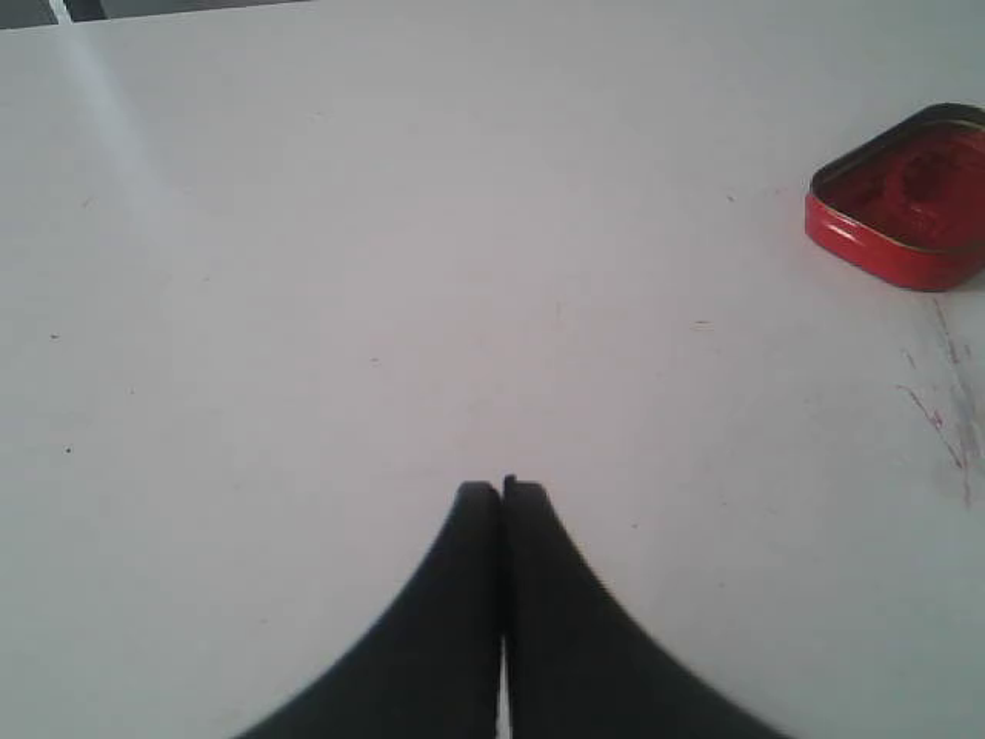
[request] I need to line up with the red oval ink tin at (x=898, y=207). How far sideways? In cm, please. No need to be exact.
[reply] 19 right
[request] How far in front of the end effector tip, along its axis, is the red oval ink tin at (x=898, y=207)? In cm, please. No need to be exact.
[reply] 26
